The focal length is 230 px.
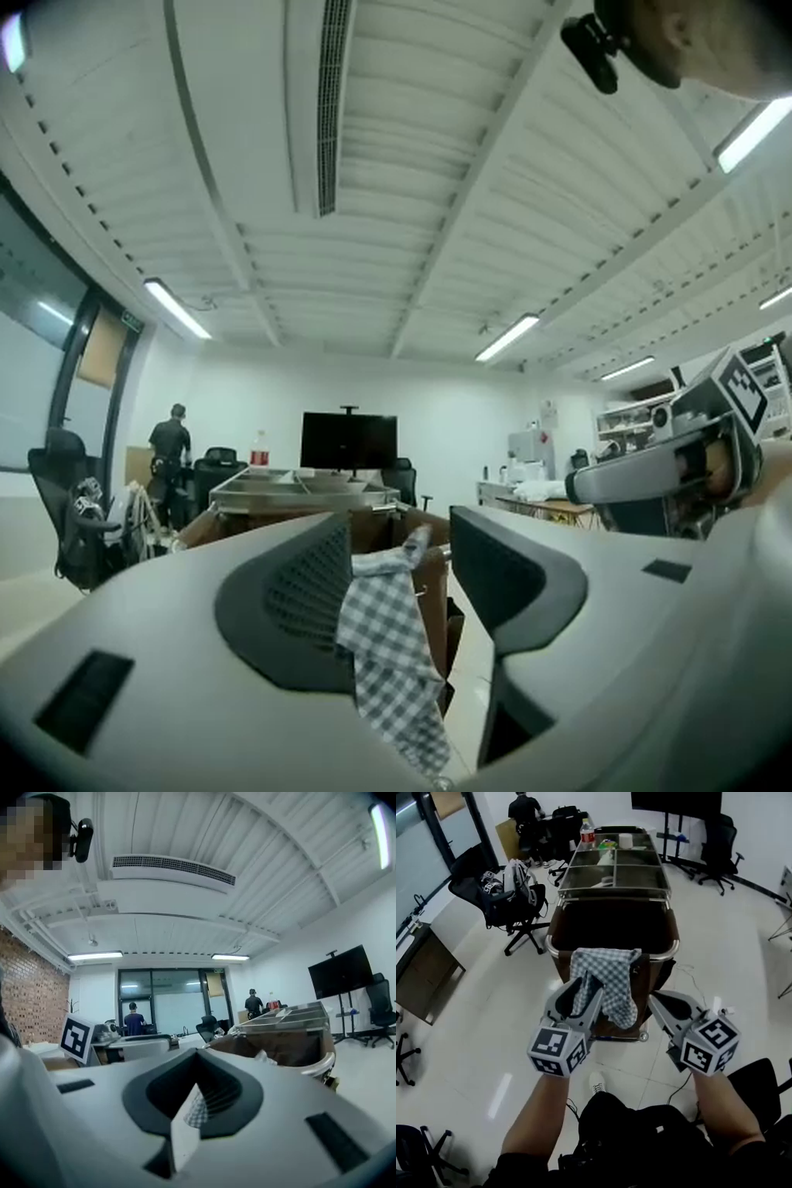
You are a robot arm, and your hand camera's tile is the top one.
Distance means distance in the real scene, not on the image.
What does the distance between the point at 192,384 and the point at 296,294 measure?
225.2cm

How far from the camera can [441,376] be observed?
154.97 inches

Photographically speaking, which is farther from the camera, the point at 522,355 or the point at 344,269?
the point at 522,355

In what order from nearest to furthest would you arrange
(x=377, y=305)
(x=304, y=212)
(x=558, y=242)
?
(x=304, y=212) → (x=558, y=242) → (x=377, y=305)

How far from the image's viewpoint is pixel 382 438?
306.6 cm

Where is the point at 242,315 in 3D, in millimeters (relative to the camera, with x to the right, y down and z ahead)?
(-2126, -1087, 2807)

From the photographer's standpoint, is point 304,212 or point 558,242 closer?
point 304,212

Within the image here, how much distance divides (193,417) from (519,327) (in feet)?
14.971

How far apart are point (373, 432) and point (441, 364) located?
177.8 centimetres

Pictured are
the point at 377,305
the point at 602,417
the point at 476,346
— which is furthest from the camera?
the point at 602,417

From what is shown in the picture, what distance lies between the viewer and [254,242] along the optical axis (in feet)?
5.636

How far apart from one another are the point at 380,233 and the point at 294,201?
0.787m

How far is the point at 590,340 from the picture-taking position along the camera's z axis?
3424 millimetres

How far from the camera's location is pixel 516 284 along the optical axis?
2.272m

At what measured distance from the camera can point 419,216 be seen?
5.133 ft

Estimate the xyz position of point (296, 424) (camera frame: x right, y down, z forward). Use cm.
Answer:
(-144.8, 41.8, 324.5)

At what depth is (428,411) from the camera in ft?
12.223

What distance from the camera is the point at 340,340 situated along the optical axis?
3664mm

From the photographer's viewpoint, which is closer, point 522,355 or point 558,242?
point 558,242

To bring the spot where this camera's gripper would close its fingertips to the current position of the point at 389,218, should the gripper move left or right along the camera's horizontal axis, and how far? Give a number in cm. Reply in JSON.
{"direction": "left", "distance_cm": 7.8}

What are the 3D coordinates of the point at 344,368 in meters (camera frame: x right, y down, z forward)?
(-0.816, -0.425, 3.610)

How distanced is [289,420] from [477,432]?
2.986 metres

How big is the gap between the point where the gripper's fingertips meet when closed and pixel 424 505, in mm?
3211

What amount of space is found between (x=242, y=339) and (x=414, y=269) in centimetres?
289.6

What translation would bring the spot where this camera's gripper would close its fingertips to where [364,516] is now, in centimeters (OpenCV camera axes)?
(-8.8, 23.5, 40.2)

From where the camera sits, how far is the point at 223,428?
2.960 meters

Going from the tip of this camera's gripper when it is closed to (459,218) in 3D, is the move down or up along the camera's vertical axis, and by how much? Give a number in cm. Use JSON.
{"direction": "up", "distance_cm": 133.9}
